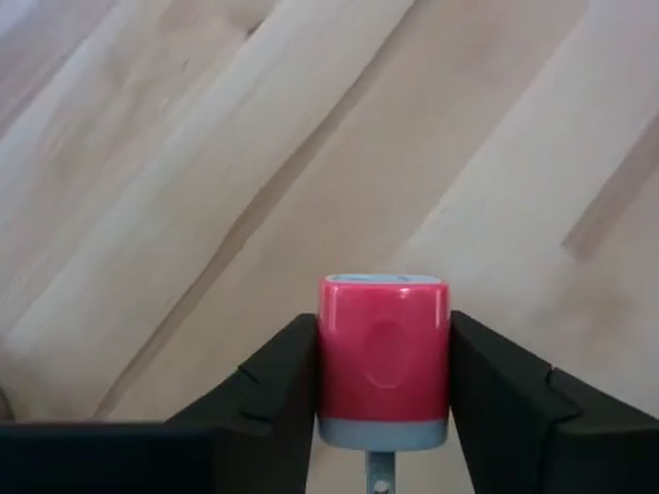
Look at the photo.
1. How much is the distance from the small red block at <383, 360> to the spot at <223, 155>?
Roughly 0.099 m.
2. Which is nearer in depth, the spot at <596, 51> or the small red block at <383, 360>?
The small red block at <383, 360>.
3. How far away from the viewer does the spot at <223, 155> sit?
Roughly 0.155 m.
